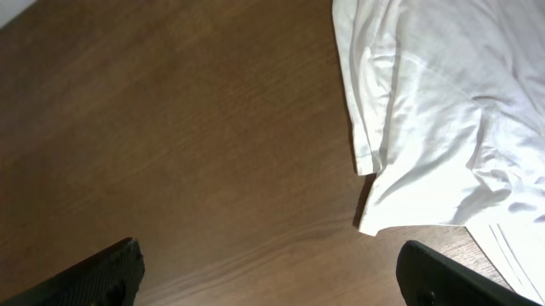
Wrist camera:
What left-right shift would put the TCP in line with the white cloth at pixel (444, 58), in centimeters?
17.8 cm right.
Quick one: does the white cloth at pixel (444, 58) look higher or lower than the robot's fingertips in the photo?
Higher.
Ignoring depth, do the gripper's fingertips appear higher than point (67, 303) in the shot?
Yes.
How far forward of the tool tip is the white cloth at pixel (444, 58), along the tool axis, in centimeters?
22.7 cm.
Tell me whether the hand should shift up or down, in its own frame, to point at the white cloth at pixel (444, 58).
Up.
